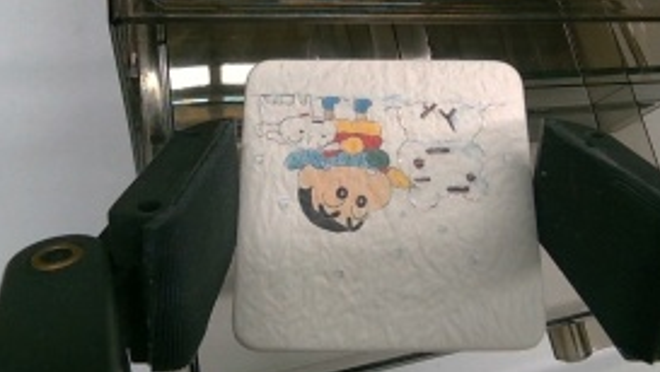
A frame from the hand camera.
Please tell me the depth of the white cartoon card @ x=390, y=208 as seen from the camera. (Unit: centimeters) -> 9.7 cm
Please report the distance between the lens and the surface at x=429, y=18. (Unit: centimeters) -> 13.3 cm
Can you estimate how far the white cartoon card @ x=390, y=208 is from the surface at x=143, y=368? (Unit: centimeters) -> 12.9 cm
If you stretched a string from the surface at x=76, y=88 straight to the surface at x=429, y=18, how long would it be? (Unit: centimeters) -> 14.6 cm
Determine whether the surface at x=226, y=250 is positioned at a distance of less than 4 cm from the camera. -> no
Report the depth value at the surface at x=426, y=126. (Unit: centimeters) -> 10.0 cm
